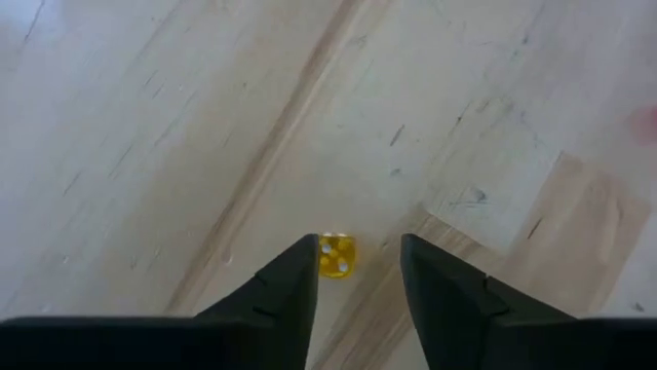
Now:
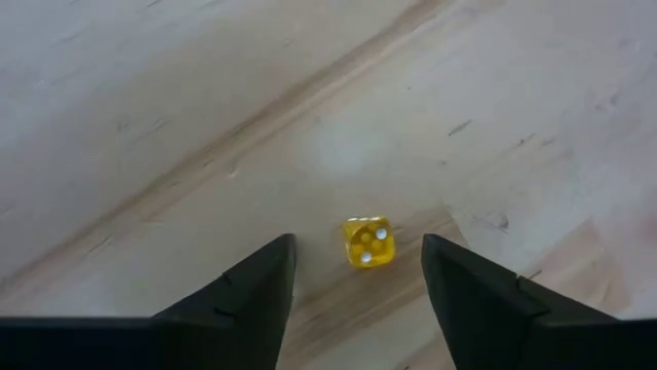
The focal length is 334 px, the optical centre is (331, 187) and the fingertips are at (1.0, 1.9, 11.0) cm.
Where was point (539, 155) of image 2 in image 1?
[481, 122]
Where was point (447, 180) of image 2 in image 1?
[408, 183]
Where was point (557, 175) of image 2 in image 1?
[509, 130]
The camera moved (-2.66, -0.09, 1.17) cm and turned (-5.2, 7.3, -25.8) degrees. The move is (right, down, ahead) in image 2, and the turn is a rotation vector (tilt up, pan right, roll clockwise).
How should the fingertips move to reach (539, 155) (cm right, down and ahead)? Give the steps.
Match in image 1: (481, 122)
Lens distortion: small
Corrected for the turn = (481, 122) rotated by (5.2, -7.3, 25.8) degrees = (454, 156)
Disparity in x = 454 - 539 = -85 px
Pixels from centre = 454 - 331 = 123 px
Depth = (focal length * move right - pixels from centre * move ahead) / disparity = (334 * (-2.66) - 123 * 1.17) / (-85) = (-888.44 - 143.91) / (-85) = -1032.35 / (-85) = 12.1 cm
Right of the camera = (x - centre x) * depth / focal length = (539 - 331) * 12.1 / 334 = 7.5 cm
Down from the camera = (y - centre y) * depth / focal length = (155 - 187) * 12.1 / 334 = -1.2 cm
From the fingertips = (right, down, depth) - fingertips = (7.5, -1.2, 12.1) - (1.0, 1.9, 11.0) = (6.5, -3.1, 1.1) cm
Between the fingers? no
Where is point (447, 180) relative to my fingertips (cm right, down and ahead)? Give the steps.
Match in image 1: (408, 183)
Lens distortion: small
Corrected for the turn = (408, 183) rotated by (5.2, -7.3, 25.8) degrees = (367, 178)
Disparity in x = 367 - 447 = -80 px
Pixels from centre = 367 - 331 = 36 px
Depth = (focal length * move right - pixels from centre * move ahead) / disparity = (334 * (-2.66) - 36 * 1.17) / (-80) = (-888.44 - 42.12) / (-80) = -930.56 / (-80) = 11.6 cm
Right of the camera = (x - centre x) * depth / focal length = (447 - 331) * 11.6 / 334 = 4.0 cm
Down from the camera = (y - centre y) * depth / focal length = (180 - 187) * 11.6 / 334 = -0.2 cm
From the fingertips = (right, down, depth) - fingertips = (4.0, -0.2, 11.6) - (1.0, 1.9, 11.0) = (3.0, -2.1, 0.6) cm
Between the fingers? no
